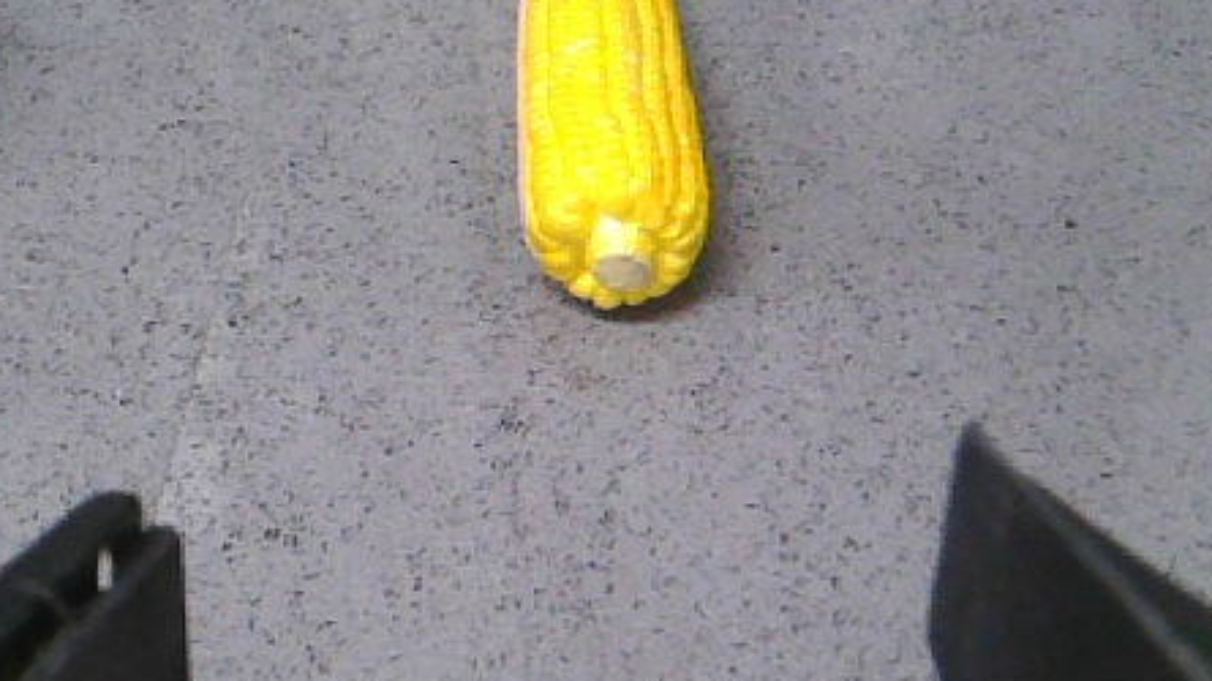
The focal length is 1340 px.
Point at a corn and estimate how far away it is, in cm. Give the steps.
Position in the image: (614, 91)
Edges: (518, 87), (690, 87)
Size in pixels = 690 − 518 = 172 px
Actual size ≈ 4.7 cm
Distance from the camera = focal length × actual size / size in pixels = 1340 × 4.7 / 172 = 36.6 cm
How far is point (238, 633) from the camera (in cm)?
30.5
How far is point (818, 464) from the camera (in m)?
0.33
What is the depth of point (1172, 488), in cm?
32.4
